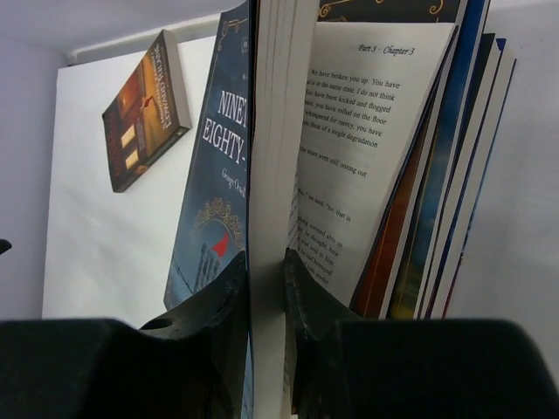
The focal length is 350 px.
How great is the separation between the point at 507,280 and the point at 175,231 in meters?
0.327

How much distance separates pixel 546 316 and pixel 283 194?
14.3 centimetres

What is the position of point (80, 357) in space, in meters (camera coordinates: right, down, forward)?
(-0.019, 0.013, 0.032)

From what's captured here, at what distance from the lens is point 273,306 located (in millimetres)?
129

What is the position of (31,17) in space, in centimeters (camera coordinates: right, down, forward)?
(-38.0, -29.6, 51.9)

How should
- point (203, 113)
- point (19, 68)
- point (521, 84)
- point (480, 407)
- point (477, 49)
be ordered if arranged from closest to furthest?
1. point (480, 407)
2. point (477, 49)
3. point (521, 84)
4. point (203, 113)
5. point (19, 68)

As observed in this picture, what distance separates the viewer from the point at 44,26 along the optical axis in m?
0.555

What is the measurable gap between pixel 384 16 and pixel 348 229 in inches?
3.67

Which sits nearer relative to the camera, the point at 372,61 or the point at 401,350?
the point at 401,350

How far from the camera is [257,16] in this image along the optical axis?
3.80 inches

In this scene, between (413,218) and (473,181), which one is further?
(473,181)

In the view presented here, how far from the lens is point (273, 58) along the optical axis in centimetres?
10.2

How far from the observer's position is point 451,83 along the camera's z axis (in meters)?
0.136

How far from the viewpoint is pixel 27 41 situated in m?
0.693

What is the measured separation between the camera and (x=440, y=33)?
0.420ft

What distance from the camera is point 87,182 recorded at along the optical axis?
24.17 inches

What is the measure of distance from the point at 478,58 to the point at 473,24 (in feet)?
0.044

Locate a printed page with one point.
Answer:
(367, 131)
